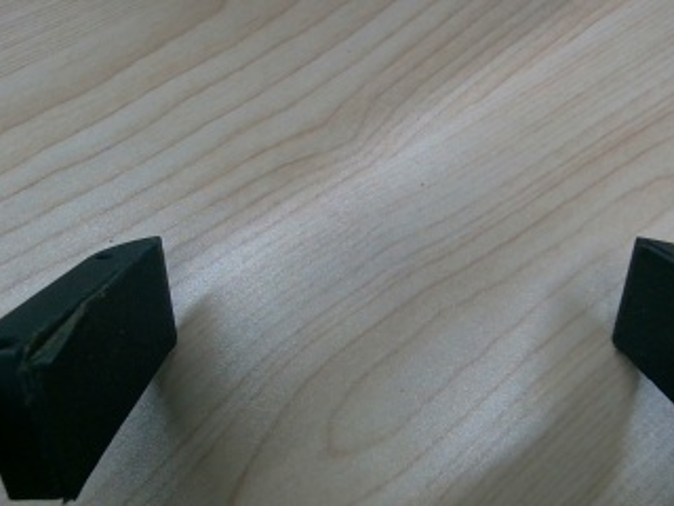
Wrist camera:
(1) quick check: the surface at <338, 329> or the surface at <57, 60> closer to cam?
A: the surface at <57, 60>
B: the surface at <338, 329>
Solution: B
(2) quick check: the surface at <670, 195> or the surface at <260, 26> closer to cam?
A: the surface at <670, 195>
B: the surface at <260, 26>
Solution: A
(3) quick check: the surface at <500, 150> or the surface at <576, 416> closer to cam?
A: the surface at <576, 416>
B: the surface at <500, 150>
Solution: A
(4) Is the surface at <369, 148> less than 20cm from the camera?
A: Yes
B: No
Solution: A
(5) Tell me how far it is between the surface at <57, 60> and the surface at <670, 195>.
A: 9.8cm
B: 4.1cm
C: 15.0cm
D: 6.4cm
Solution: C
